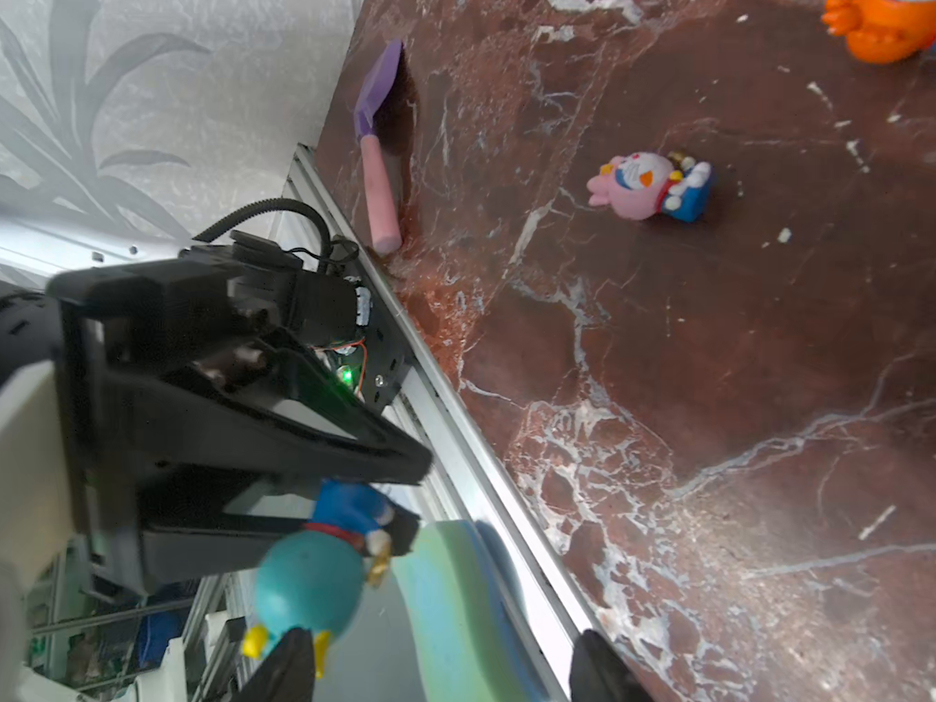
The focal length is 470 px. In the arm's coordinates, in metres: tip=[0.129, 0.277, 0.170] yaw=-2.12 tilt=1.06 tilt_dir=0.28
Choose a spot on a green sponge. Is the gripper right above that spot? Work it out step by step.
Green sponge: at (482, 694)
Where the gripper would land: (741, 552)
Gap right in the image ≈ -0.118 m
Gap up in the image ≈ -0.079 m
Image right, in the arm's axes = (cos(yaw), sin(yaw)) = (cos(-2.12), sin(-2.12)) = (-0.522, -0.853)
Image up, in the arm's axes = (-sin(yaw), cos(yaw)) = (0.853, -0.522)
Move = gap right × image right + gap up × image up = -0.118 × (-0.522, -0.853) + (-0.079) × (0.853, -0.522) = (-0.006, 0.142) m
Target = tip + move = (0.129, 0.277) + (-0.006, 0.142) = (0.123, 0.419) m
Length of the move = √((-0.006)² + 0.142²) = 0.142 m
Lined up (within 0.02 m)? 0.142 ≥ 0.02, so no
